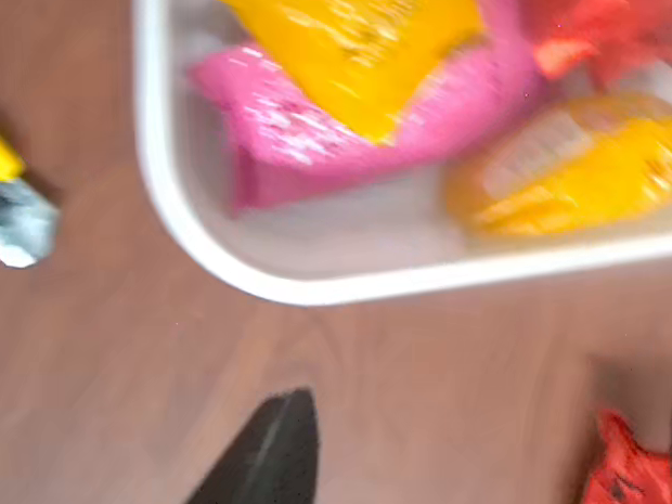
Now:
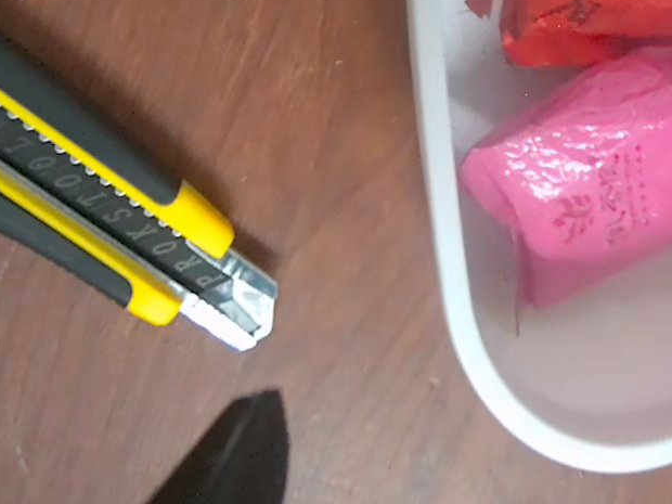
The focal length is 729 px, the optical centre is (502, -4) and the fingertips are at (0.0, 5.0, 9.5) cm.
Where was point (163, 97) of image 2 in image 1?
out of view
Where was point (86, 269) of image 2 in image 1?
out of view
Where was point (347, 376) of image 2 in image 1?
[120, 306]
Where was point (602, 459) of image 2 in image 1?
[291, 291]
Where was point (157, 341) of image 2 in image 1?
out of view
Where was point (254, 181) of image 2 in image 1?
[47, 128]
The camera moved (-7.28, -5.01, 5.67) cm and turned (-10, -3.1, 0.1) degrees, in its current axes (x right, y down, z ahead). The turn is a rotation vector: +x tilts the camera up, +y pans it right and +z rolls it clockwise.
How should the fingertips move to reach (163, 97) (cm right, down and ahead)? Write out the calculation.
Same point in image 1: out of view, so can't triangulate
Estimated depth: about 19.7 cm
Right of the camera: about -9.2 cm
Down from the camera: about 2.5 cm
From the fingertips = (right, down, depth) - fingertips = (-9.2, 2.5, 19.7) - (0.0, 5.0, 9.5) = (-9.2, -2.5, 10.2) cm
Would closing now pinch that exact spot? no
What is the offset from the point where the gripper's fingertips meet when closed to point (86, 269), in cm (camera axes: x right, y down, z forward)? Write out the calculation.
Same point in image 1: out of view, so can't triangulate
Estimated depth: about 17.8 cm
Right of the camera: about -10.2 cm
Down from the camera: about 6.2 cm
From the fingertips = (right, down, depth) - fingertips = (-10.2, 6.2, 17.8) - (0.0, 5.0, 9.5) = (-10.2, 1.2, 8.3) cm
Would closing now pinch that exact spot? no
